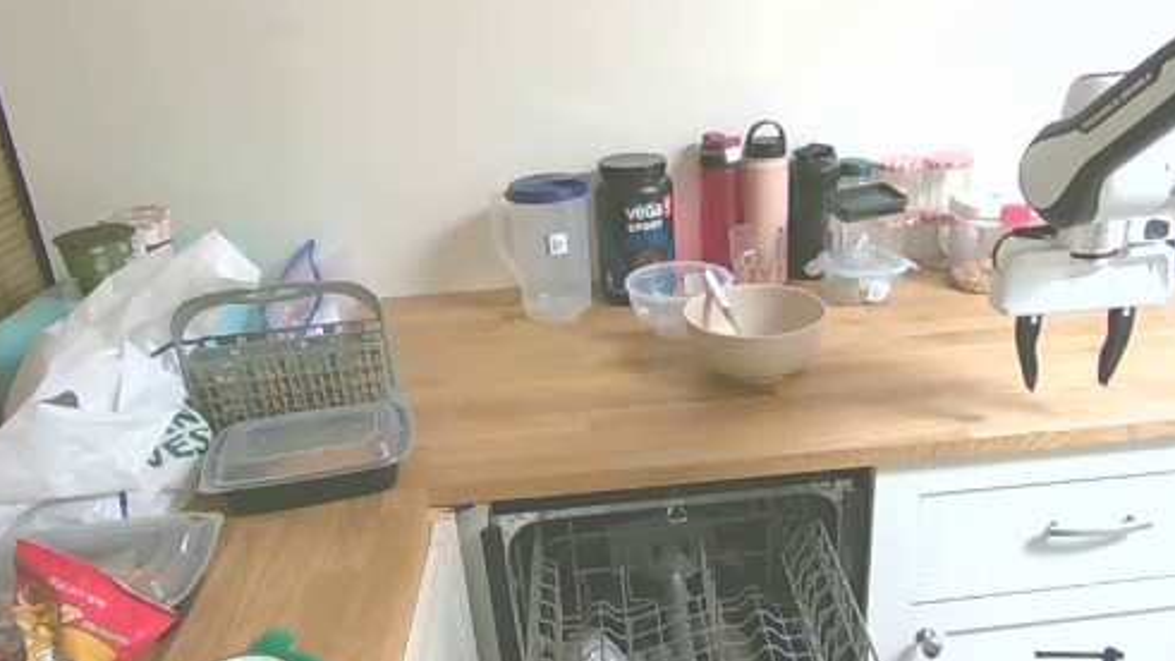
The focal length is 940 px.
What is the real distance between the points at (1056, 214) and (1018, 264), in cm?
13.9
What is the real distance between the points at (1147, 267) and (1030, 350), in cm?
15.0
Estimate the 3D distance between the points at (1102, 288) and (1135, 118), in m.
0.29
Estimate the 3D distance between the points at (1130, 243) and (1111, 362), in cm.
15.3
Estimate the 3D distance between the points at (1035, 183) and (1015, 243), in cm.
14.3
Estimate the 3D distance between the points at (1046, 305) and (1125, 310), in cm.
9.7
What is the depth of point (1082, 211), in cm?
86.1
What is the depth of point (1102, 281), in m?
1.02
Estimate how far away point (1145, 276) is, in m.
1.03
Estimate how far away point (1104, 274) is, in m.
1.02
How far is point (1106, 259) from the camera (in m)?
1.00
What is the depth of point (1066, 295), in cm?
102.6
